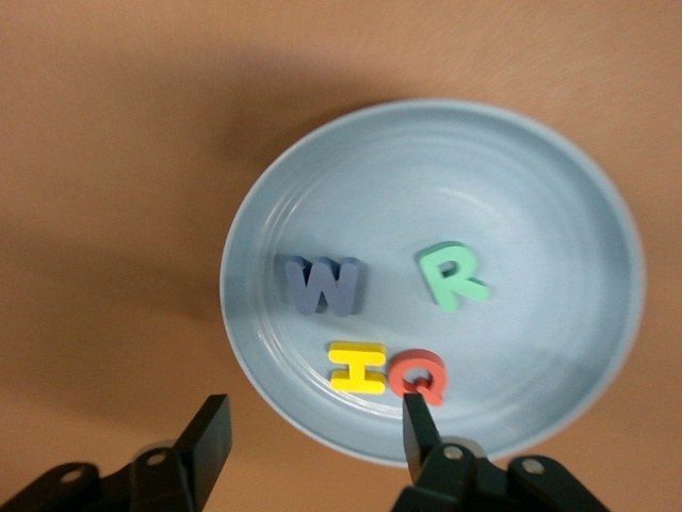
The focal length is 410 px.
1. Check which of the spot at pixel (622, 175) and the spot at pixel (168, 350) is farther from the camera.
The spot at pixel (168, 350)
